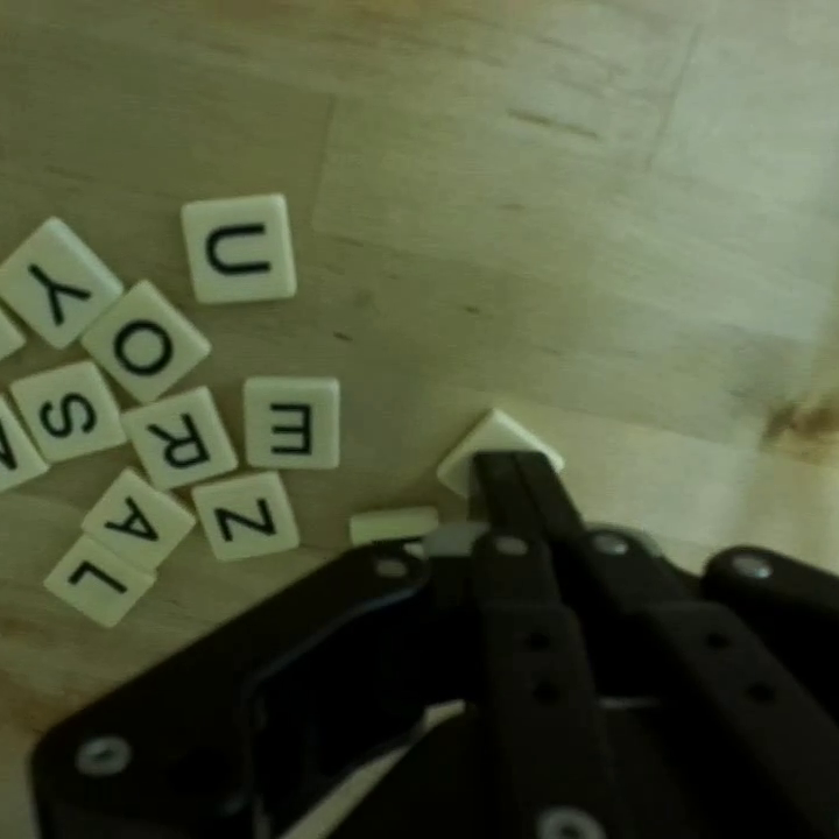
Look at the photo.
Side to side, the width of the lettered tile at pixel [180, 438] is about 19 millimeters.
In this image, the depth of the pale tile at pixel [496, 431] is roughly 171 millimeters.
The camera is separated from the lettered tile at pixel [180, 438] by 171 millimeters.
